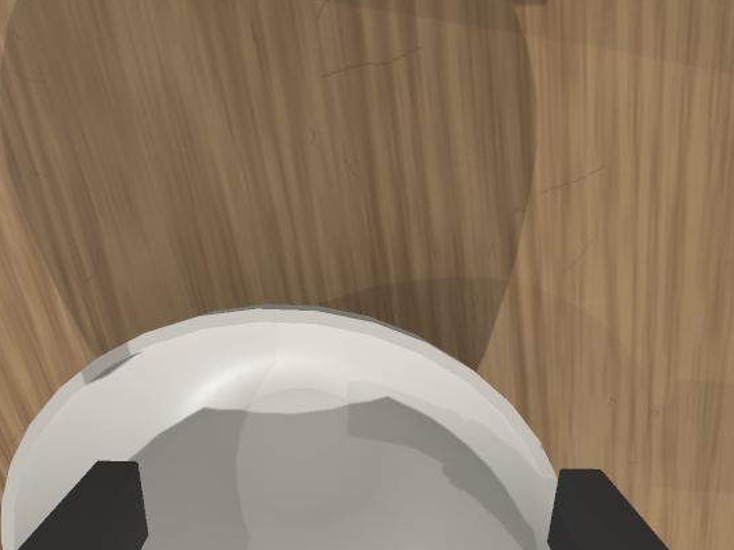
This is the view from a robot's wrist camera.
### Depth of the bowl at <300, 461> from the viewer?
150 mm.

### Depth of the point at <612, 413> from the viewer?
154 mm.

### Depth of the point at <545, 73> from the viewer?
122 mm.

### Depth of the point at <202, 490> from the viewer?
151 mm.

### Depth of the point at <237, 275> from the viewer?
134 mm.

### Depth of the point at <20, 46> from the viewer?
114 mm.

